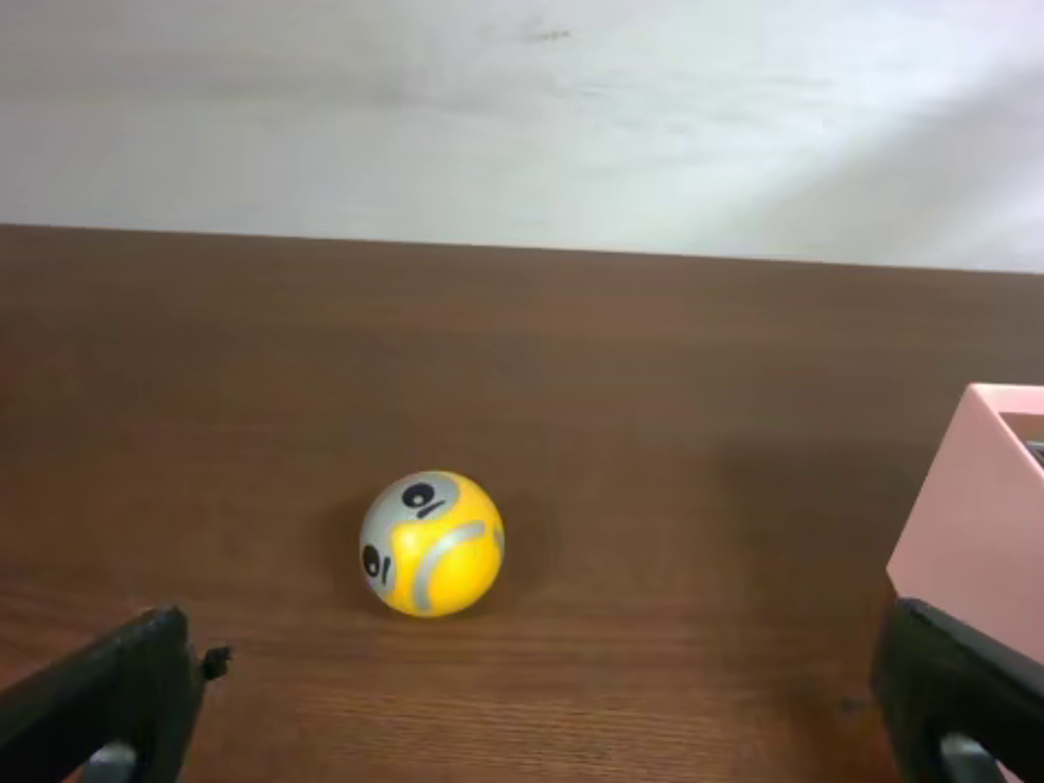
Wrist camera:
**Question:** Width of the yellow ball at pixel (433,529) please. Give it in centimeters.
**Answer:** approximately 5.7 centimeters

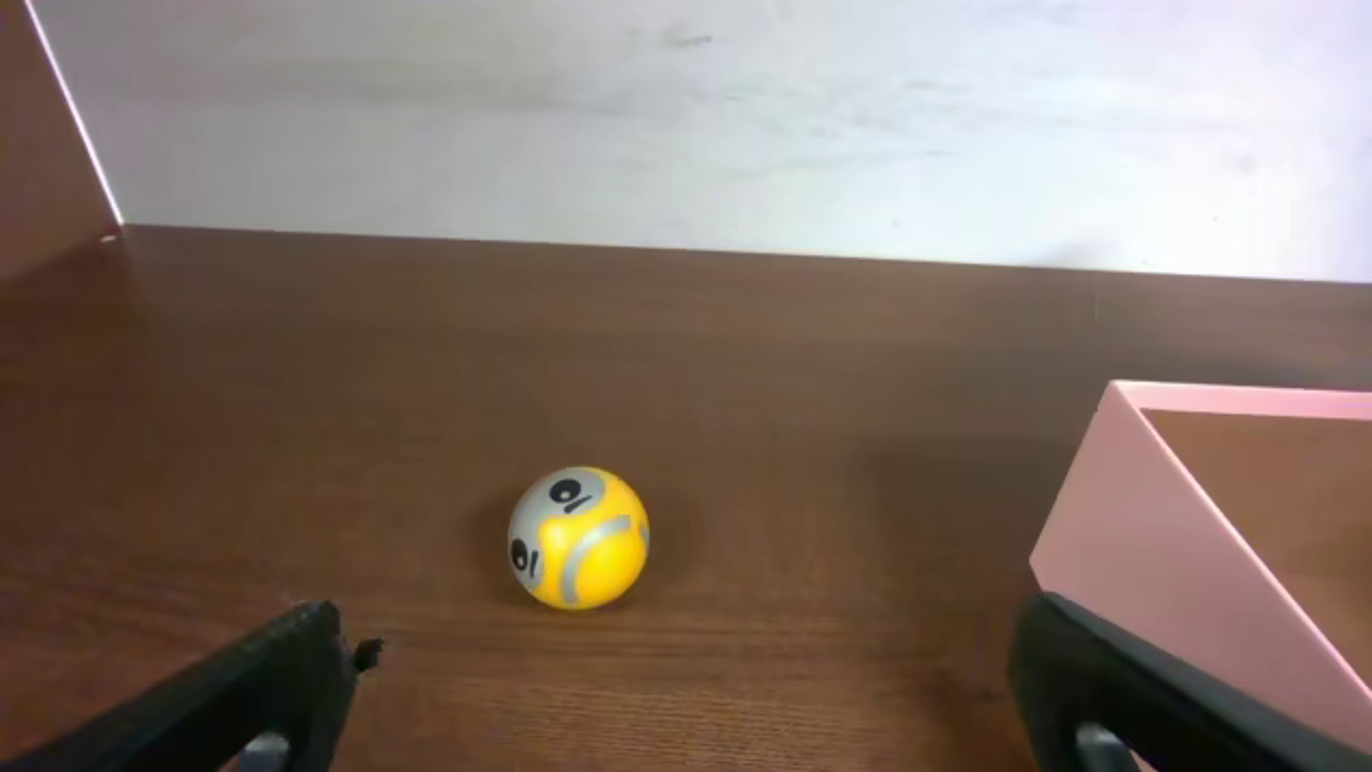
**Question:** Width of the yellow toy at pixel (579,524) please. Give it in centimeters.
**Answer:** approximately 5.7 centimeters

